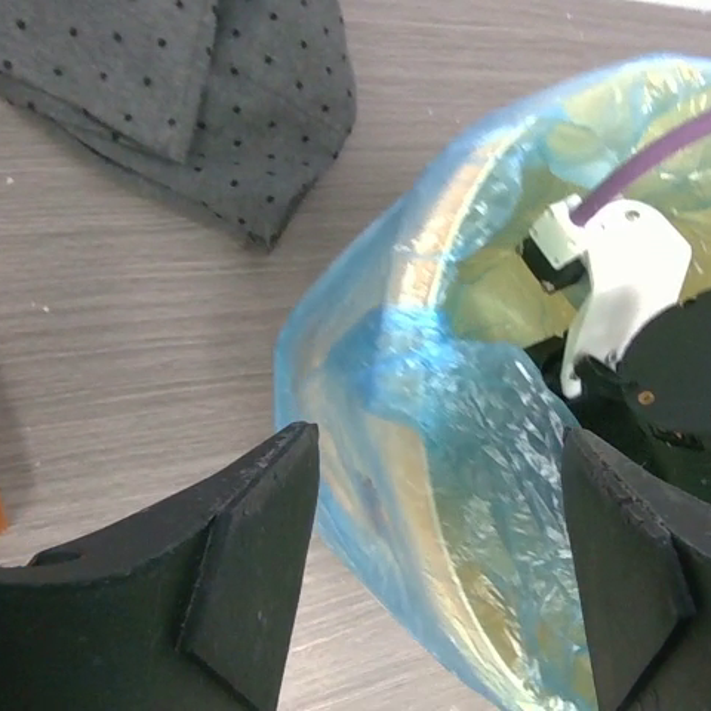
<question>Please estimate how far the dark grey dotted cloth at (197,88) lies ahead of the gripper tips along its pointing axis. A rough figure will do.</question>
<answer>The dark grey dotted cloth at (197,88): 24 cm.</answer>
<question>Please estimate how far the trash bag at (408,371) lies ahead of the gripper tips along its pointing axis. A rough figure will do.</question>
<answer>The trash bag at (408,371): 2 cm.</answer>
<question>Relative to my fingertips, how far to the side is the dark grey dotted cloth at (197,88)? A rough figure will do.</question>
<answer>My estimate is 13 cm to the left.</answer>
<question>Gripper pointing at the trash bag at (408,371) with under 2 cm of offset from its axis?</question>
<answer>Yes</answer>
